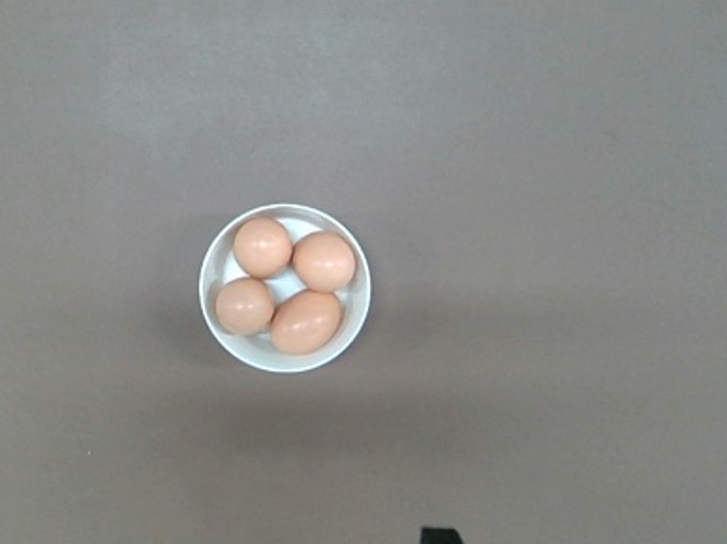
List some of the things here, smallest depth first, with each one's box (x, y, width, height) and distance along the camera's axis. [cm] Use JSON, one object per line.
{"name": "brown egg", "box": [293, 231, 62, 62], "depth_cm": 49.3}
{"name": "brown egg", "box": [233, 218, 60, 60], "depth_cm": 49.6}
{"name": "brown egg", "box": [214, 278, 60, 58], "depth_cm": 50.3}
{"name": "brown egg", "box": [271, 291, 71, 64], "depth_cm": 50.5}
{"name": "white bowl", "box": [199, 204, 173, 169], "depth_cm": 52.5}

